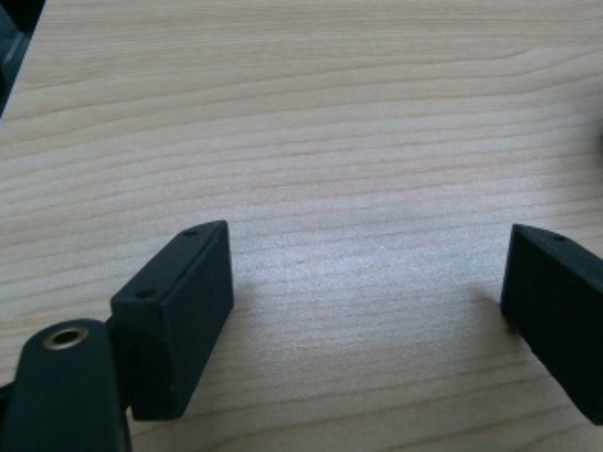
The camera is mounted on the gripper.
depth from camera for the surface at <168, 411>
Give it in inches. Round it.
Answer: It's roughly 3 inches from the lens.
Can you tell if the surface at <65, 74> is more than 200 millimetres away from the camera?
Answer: No
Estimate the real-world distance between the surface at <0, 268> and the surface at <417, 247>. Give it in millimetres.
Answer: Estimated: 115 millimetres.
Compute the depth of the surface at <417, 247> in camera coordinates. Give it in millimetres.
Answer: 114 millimetres or so.
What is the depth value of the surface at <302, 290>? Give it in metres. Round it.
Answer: About 0.11 metres from the camera.
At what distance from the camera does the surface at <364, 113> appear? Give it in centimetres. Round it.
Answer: That's 14 centimetres.
